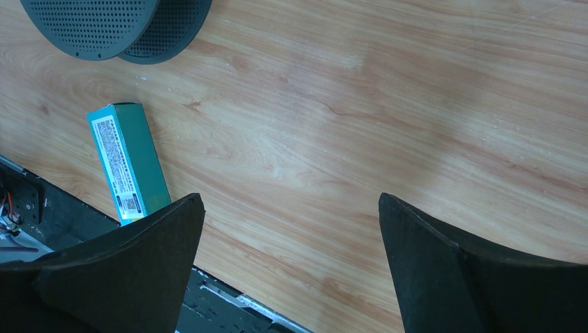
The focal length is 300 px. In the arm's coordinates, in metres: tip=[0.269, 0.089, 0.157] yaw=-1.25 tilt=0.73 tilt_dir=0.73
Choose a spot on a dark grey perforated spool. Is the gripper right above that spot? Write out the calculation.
Dark grey perforated spool: pixel (170, 32)
Where the gripper would land: (338, 151)
Offset right in the image ≈ -0.182 m
Offset up in the image ≈ 0.119 m
Image right, in the arm's axes = (cos(yaw), sin(yaw)) = (cos(-1.25), sin(-1.25)) = (0.315, -0.949)
Image up, in the arm's axes = (-sin(yaw), cos(yaw)) = (0.949, 0.315)
Move = offset right × image right + offset up × image up = -0.182 × (0.315, -0.949) + 0.119 × (0.949, 0.315) = (0.056, 0.210) m
Target = tip + move = (0.269, 0.089) + (0.056, 0.210) = (0.325, 0.299) m
Length of the move = √(0.056² + 0.210²) = 0.217 m
Lined up (within 0.02 m)? 0.217 ≥ 0.02, so no
